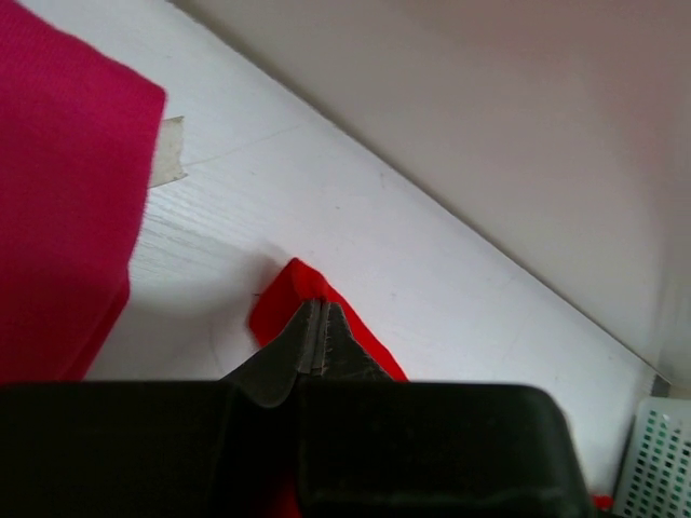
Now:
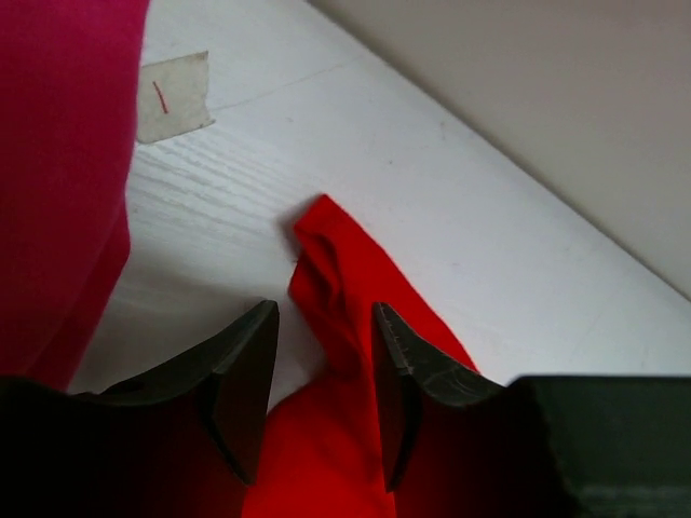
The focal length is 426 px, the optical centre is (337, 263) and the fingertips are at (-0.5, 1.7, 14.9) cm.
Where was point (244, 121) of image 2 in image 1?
[213, 174]
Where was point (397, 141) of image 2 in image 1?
[345, 190]
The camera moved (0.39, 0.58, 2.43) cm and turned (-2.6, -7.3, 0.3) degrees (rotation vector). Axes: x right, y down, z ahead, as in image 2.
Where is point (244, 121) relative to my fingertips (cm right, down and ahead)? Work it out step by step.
Match in image 1: (213, 174)
Lens distortion: small
Corrected for the turn = (213, 174) rotated by (2.6, 7.3, -0.3) degrees = (269, 157)
Disparity in y = 157 - 121 = 36 px
Pixels from centre = 157 - 263 = -106 px
Depth = (focal length × move down - pixels from centre × move ahead) / disparity = (426 × 0.58 - (-106) × 2.43) / 36 = (247.08 - (-257.58)) / 36 = 504.66 / 36 = 14.0 cm
Right of the camera = (x - centre x) × depth / focal length = (244 - 337) × 14.0 / 426 = -3.1 cm
Down from the camera = (y - centre y) × depth / focal length = (121 - 263) × 14.0 / 426 = -4.7 cm
From the fingertips = (right, down, depth) - fingertips = (-3.1, -4.7, 14.0) - (-0.5, 1.7, 14.9) = (-2.6, -6.4, -0.9) cm
If I closed now, would that point be between the fingertips? no
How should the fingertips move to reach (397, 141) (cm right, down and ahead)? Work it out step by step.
Match in image 1: (345, 190)
Lens distortion: small
Corrected for the turn = (345, 190) rotated by (2.6, 7.3, -0.3) degrees = (400, 169)
Disparity in y = 169 - 141 = 28 px
Pixels from centre = 169 - 263 = -94 px
Depth = (focal length × move down - pixels from centre × move ahead) / disparity = (426 × 0.58 - (-94) × 2.43) / 28 = (247.08 - (-228.42)) / 28 = 475.5 / 28 = 17.0 cm
Right of the camera = (x - centre x) × depth / focal length = (397 - 337) × 17.0 / 426 = 2.4 cm
Down from the camera = (y - centre y) × depth / focal length = (141 - 263) × 17.0 / 426 = -4.9 cm
From the fingertips = (right, down, depth) - fingertips = (2.4, -4.9, 17.0) - (-0.5, 1.7, 14.9) = (2.9, -6.6, 2.1) cm
If I closed now, would that point be between the fingertips? no
